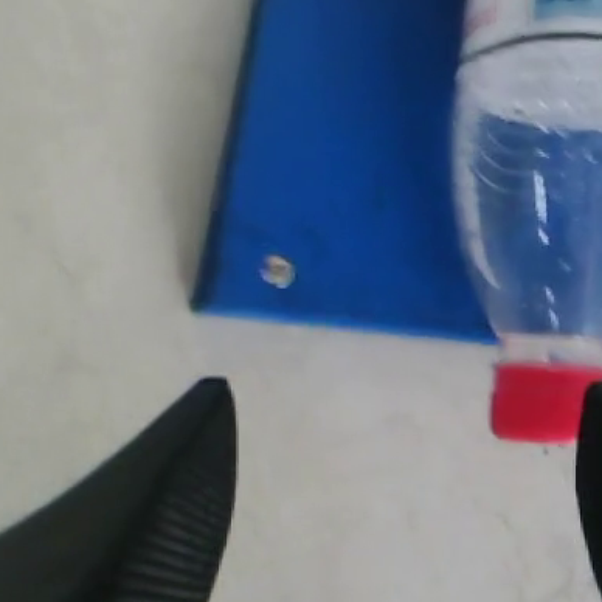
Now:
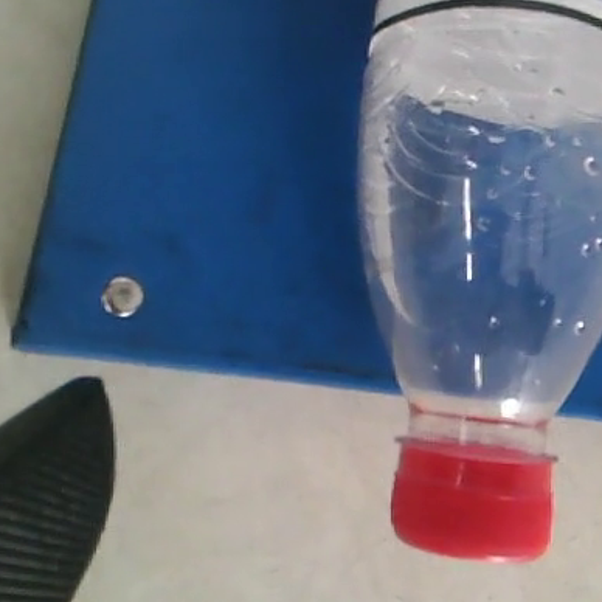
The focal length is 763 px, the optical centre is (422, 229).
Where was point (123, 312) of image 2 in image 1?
[279, 283]
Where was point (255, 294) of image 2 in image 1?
[375, 268]
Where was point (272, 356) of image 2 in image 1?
[391, 316]
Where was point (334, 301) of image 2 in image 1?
[435, 274]
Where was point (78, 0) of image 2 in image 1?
[229, 48]
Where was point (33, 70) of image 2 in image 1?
[199, 104]
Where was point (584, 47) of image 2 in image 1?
out of view
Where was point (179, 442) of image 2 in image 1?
[318, 389]
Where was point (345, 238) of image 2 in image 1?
[441, 224]
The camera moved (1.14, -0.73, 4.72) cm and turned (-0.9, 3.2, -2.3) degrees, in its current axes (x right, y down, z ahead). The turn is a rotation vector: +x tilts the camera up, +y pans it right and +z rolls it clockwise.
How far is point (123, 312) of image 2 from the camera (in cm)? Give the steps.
In image 1: (279, 283)
Lens distortion: small
Without the rotation = (279, 283) rotated by (0.9, -3.2, 2.3) degrees = (233, 265)
Shift in x = 233 - 123 = 110 px
Pixels from centre = 233 - 422 = -189 px
Depth = (focal length · move right - pixels from centre · move ahead) / shift = (763 · 1.14 - (-189) · 4.72) / 110 = (869.82 - (-892.08)) / 110 = 1761.9 / 110 = 16.0 cm
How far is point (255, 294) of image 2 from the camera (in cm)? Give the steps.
In image 1: (375, 268)
Lens distortion: small
Without the rotation = (375, 268) rotated by (0.9, -3.2, 2.3) degrees = (331, 253)
Shift in x = 331 - 255 = 76 px
Pixels from centre = 331 - 422 = -91 px
Depth = (focal length · move right - pixels from centre · move ahead) / shift = (763 · 1.14 - (-91) · 4.72) / 76 = (869.82 - (-429.52)) / 76 = 1299.34 / 76 = 17.1 cm
